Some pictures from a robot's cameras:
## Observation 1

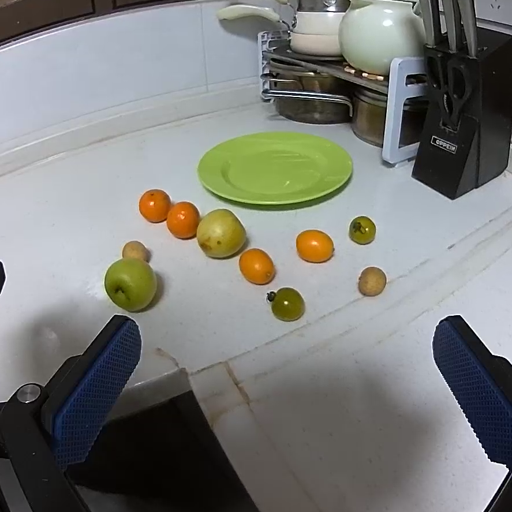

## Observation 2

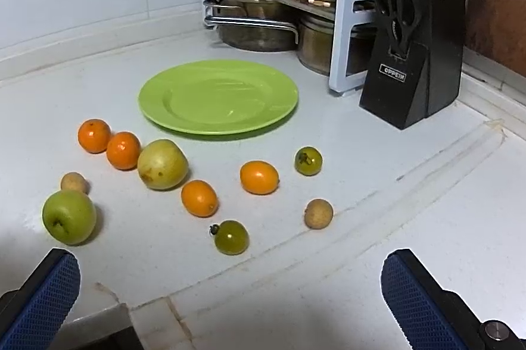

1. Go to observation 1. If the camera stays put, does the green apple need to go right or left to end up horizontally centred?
right
